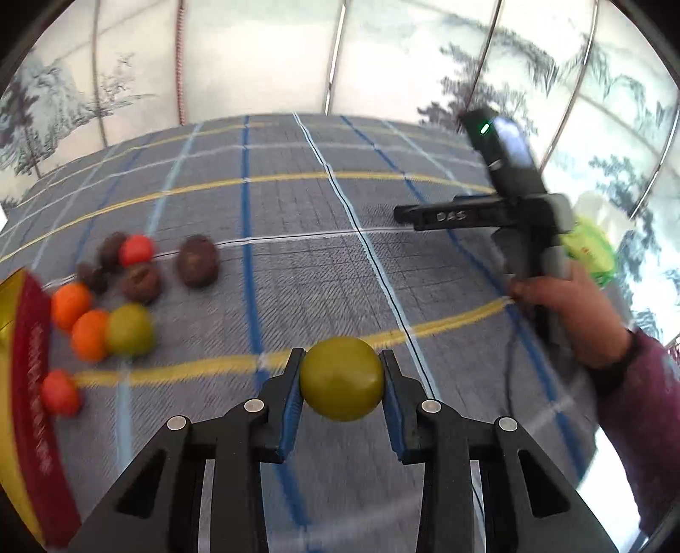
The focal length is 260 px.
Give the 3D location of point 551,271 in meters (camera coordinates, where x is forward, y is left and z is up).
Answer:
(0.173, -0.183, 0.015)

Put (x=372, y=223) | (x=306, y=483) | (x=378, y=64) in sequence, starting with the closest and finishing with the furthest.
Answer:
(x=306, y=483), (x=372, y=223), (x=378, y=64)

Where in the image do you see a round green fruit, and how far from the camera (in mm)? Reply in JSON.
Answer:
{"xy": [341, 383], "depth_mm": 92}

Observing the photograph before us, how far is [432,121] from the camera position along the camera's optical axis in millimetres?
774

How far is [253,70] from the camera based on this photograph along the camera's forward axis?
0.591 meters

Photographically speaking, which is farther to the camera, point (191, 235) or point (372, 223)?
point (372, 223)

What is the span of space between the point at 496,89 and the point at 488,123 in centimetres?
81.2

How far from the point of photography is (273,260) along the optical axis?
212mm

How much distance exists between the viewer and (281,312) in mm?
183

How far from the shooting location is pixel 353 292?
0.203m

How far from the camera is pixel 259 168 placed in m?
0.306

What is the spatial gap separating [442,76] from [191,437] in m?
1.035

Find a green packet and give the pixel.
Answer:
(590, 251)

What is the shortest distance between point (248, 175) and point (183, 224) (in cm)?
10.9

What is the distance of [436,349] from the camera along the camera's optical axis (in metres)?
0.181

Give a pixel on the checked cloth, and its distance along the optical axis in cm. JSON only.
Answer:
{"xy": [297, 255], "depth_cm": 22.0}

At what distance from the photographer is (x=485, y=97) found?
63.2 cm

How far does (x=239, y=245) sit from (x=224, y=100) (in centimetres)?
79.4

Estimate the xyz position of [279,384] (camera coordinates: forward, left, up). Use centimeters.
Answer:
(8.9, 2.2, -3.5)

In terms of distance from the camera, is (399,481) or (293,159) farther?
(293,159)
